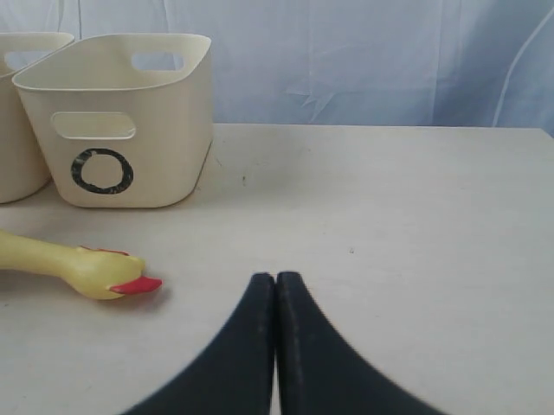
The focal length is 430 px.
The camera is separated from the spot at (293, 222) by 464 mm.
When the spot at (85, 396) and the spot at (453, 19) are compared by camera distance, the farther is the spot at (453, 19).
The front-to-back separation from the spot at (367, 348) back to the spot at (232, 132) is 337 mm.
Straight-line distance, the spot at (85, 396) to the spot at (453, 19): 735 mm.
